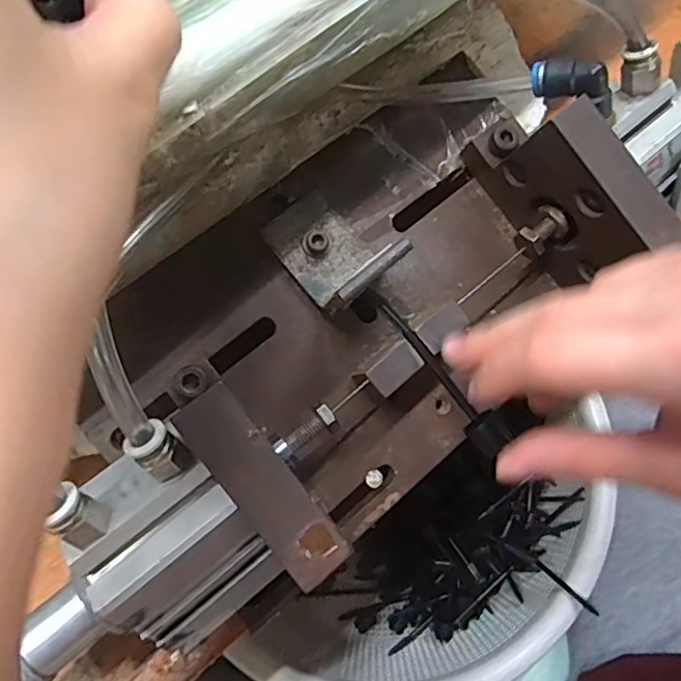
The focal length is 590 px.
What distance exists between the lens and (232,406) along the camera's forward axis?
0.623 ft

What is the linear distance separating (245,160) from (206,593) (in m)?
0.189

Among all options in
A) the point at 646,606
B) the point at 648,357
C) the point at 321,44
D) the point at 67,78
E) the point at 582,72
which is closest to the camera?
the point at 67,78

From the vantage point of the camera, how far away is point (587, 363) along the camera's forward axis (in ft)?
0.537

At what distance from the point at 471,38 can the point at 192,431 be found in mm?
255

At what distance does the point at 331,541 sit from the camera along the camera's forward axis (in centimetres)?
19.1

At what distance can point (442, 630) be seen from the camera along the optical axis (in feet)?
1.578

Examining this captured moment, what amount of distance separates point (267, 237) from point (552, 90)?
0.438ft

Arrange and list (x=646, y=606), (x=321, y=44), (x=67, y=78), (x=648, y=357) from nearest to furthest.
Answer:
1. (x=67, y=78)
2. (x=648, y=357)
3. (x=321, y=44)
4. (x=646, y=606)

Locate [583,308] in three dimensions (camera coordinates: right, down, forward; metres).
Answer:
(0.076, -0.010, 0.179)

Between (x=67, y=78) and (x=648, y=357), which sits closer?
(x=67, y=78)

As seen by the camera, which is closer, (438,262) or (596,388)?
(596,388)

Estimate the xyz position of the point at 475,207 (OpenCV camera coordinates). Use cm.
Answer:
(6.7, -6.6, 28.6)

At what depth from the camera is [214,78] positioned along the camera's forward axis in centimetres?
18.3

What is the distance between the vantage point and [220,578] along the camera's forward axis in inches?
8.39

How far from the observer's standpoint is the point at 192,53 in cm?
17.8

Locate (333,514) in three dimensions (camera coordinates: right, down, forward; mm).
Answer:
(-2, 75, 260)

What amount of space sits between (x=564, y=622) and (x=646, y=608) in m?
0.058

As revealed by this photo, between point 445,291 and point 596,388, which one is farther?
point 445,291

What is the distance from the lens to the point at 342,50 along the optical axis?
0.666 ft

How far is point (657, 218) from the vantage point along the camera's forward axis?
220 mm

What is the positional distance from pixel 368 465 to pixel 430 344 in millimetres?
63

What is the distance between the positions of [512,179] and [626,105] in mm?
56
